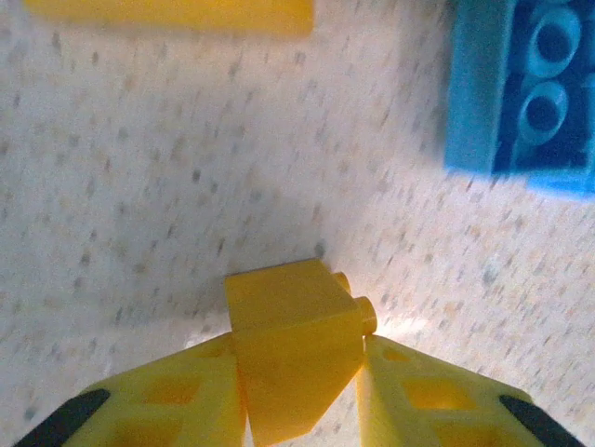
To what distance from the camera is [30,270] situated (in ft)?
0.303

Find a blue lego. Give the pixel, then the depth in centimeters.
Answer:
(524, 93), 8.6 centimeters

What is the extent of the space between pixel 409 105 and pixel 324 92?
26 millimetres

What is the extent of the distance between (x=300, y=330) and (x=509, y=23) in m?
0.082

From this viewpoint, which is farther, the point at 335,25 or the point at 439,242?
the point at 439,242

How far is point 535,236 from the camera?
12.7cm

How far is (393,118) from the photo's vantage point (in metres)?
0.104

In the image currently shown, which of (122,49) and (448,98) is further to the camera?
(448,98)

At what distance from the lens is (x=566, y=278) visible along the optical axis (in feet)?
0.445

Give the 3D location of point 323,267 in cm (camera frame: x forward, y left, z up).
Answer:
(10.2, -0.7, -1.3)

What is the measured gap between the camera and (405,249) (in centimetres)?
11.6

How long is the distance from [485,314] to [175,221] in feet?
0.368

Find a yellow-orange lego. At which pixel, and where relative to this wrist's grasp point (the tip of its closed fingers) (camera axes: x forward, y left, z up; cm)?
(293, 344), offset (-1.7, 0.2, 0.9)

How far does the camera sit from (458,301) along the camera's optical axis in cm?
12.7

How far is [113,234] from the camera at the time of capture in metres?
0.095

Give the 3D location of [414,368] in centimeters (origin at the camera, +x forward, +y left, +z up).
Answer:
(7.2, -2.3, -2.9)

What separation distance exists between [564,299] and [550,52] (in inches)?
3.83

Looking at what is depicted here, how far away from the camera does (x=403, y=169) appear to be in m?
0.109
